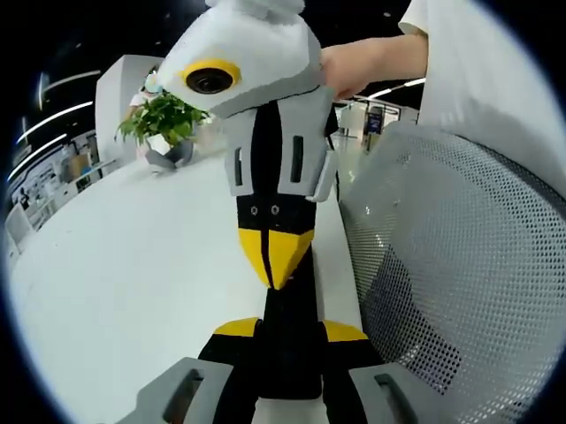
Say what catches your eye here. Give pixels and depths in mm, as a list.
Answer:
- slim black remote control (285,327): 102 mm

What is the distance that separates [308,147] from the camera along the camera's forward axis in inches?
3.77

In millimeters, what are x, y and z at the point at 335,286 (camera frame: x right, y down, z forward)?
(39, 54, 159)

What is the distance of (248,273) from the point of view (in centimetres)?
17.2

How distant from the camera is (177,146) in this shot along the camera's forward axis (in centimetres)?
49.1

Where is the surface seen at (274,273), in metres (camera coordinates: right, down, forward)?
(-0.013, 0.033, 0.131)

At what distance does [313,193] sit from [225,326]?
90mm

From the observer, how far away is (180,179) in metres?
0.399

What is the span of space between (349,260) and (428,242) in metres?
0.086

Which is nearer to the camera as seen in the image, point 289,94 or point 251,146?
point 289,94

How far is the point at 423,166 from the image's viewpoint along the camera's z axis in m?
0.148

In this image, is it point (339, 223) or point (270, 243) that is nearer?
point (270, 243)

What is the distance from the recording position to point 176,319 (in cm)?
12.1

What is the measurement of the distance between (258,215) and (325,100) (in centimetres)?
8.3

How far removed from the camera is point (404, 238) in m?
0.146

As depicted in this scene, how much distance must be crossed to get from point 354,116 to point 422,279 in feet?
17.083

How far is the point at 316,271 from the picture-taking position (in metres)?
0.174

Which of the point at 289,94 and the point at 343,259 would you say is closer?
the point at 289,94
